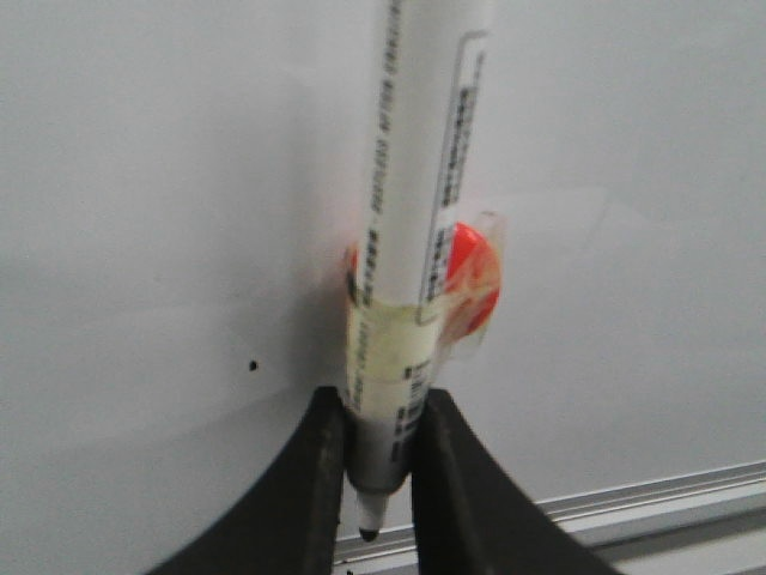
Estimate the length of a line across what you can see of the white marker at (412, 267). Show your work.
Real span: about 1.4 cm
Edge pixels: (358, 259), (445, 273)
Span in pixels = sqrt((445 - 358)^2 + (273 - 259)^2) = 88 px
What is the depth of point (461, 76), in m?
0.073
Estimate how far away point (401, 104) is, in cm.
7.5
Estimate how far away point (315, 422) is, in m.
0.097
